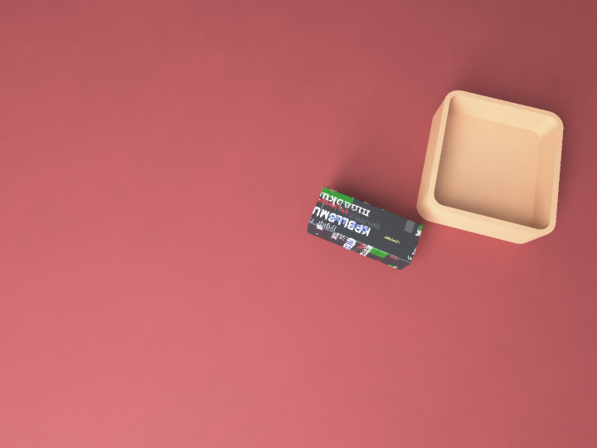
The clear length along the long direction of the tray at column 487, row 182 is 4.3 inches.
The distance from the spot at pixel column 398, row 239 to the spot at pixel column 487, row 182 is 4.6 inches.
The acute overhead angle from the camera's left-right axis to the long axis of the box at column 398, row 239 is 22 degrees.
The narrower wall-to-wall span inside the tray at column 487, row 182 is 3.8 inches.
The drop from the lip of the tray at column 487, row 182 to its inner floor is 1.0 inches.
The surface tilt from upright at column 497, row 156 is 90 degrees.
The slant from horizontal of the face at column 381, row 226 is 0 degrees.
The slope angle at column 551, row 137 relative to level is 90 degrees.
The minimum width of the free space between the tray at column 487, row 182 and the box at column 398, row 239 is 0.8 inches.
